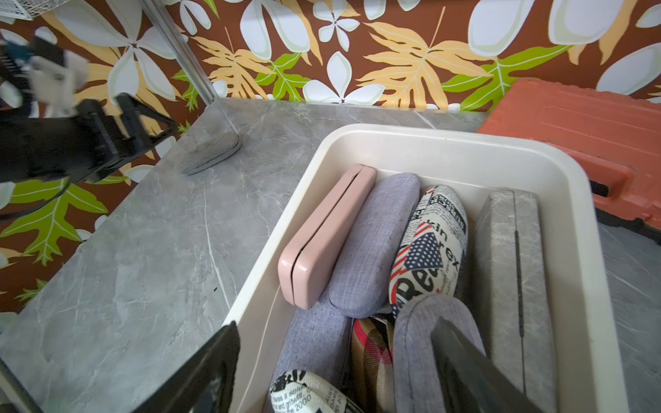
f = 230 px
In the actual world, the spot at pixel [329, 19] is how far from the spot at pixel [137, 343], in cm? Round it.
Around 65 centimetres

What's farther from the viewpoint: the spot at pixel [296, 273] or the spot at pixel [427, 107]?
The spot at pixel [427, 107]

Guess how far the spot at pixel [506, 374] is from the lens. Report lengths in cm. Round it.
Around 15 centimetres

quick check: the spot at pixel [594, 180] or the spot at pixel [329, 19] closer to cam?
The spot at pixel [594, 180]

Can you tell if the spot at pixel [137, 343] is closer to the camera than the spot at pixel [447, 145]?
No

